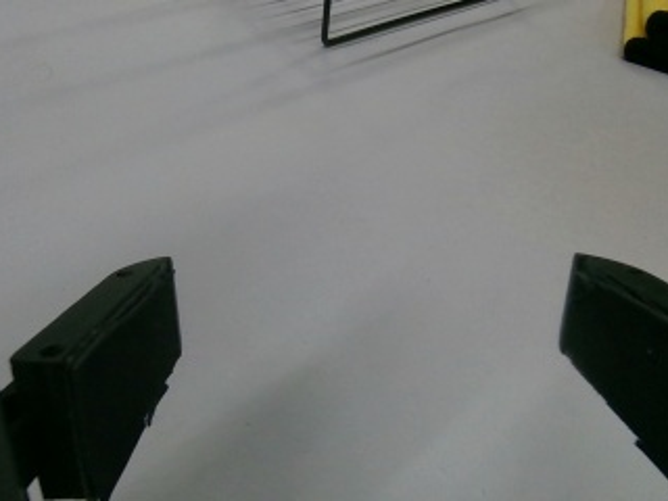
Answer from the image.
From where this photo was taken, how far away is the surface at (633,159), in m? 0.251 meters
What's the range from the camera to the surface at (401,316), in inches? 6.7 inches
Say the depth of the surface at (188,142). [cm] 21.8 centimeters
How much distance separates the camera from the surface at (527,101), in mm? 278 millimeters
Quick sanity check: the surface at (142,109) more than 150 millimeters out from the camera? yes
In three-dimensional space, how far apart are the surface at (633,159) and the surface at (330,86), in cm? 17.3 centimeters
